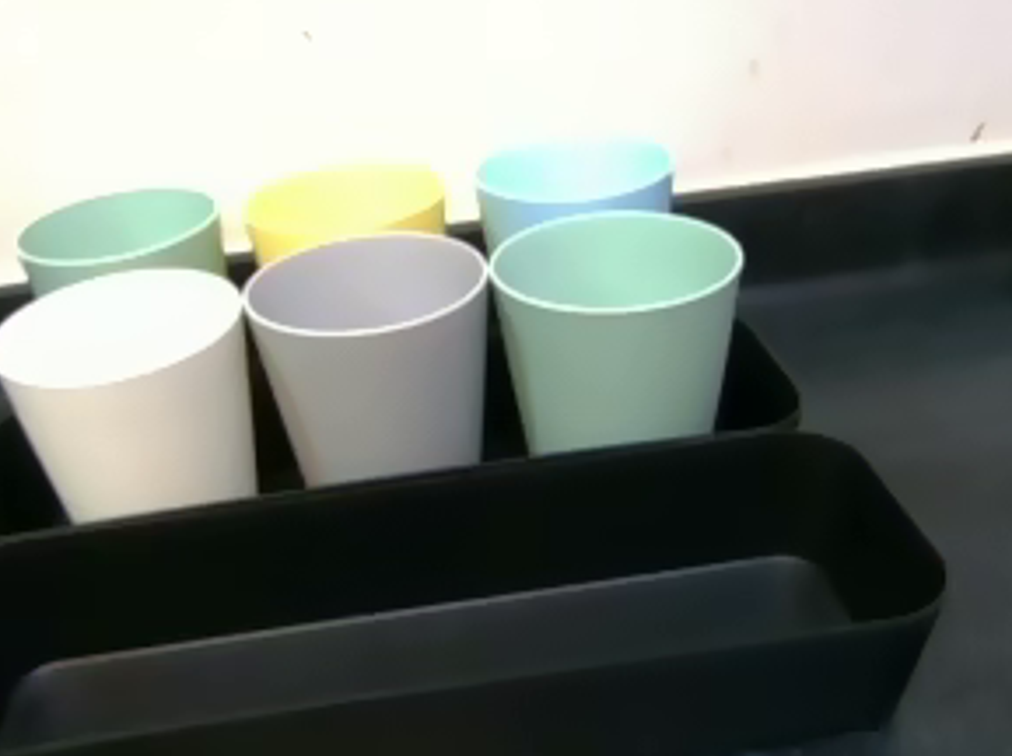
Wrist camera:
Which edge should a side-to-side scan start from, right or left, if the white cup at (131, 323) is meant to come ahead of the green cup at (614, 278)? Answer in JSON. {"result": "left"}
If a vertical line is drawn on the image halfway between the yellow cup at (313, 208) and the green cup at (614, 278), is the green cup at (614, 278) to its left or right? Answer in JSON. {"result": "right"}
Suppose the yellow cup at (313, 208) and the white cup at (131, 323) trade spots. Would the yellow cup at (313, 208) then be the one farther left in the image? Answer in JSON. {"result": "yes"}
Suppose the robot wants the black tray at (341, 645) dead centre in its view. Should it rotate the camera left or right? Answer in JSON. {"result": "left"}
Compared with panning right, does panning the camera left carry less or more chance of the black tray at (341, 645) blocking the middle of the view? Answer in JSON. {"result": "more"}
